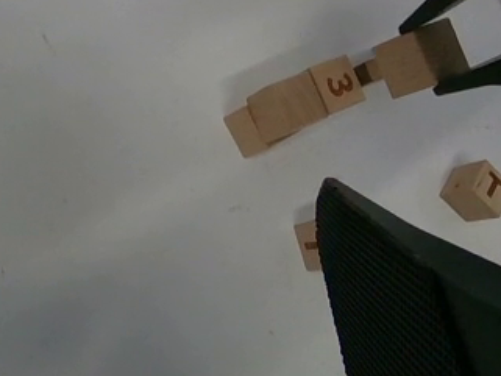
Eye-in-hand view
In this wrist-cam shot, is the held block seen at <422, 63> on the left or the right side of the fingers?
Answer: The answer is right.
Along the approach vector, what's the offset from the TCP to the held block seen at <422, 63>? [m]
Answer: Approx. 0.131 metres.
